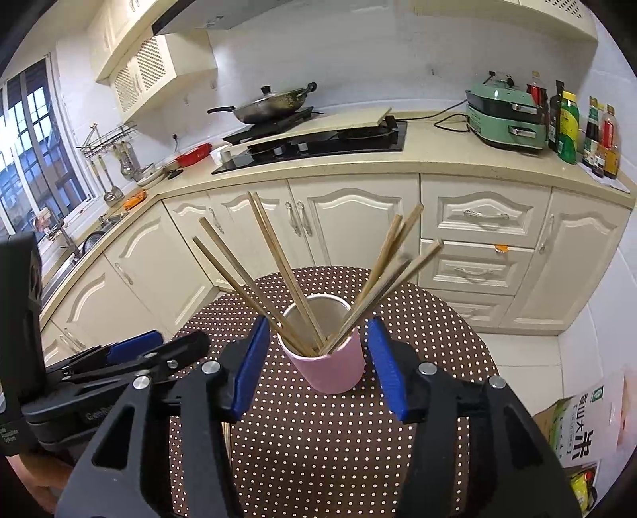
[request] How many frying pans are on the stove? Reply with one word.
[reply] One
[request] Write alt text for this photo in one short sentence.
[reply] Two black and blue grippers reach toward a cup of wooden sticks on a round table in a kitchen.
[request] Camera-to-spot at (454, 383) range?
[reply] It's roughly 6.6 centimetres from the lens.
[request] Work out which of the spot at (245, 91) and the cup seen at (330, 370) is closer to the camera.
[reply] The cup seen at (330, 370) is closer.
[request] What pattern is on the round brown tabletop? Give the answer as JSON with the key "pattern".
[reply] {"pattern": "polka dots"}
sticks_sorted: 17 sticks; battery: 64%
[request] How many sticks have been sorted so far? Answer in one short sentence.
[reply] So far, 17 sticks have been sorted.
